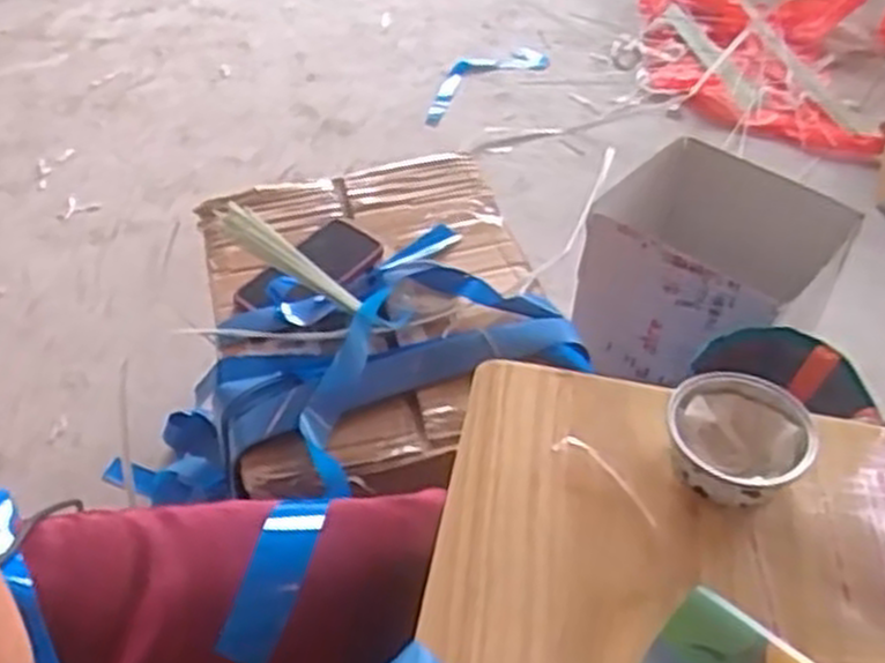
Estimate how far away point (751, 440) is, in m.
0.550
